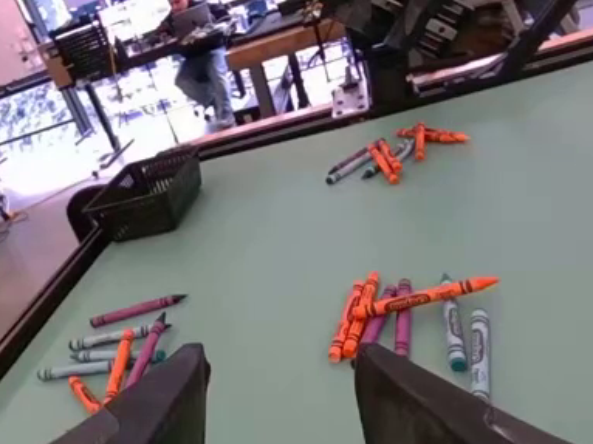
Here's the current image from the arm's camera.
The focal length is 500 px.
Could you check whether the orange crayon at 361,302 is right or left of the gripper in this image?
Answer:
right
Measured against the orange crayon at 361,302, does the orange-red crayon at 454,290 sit left or right in the frame?
Answer:
right
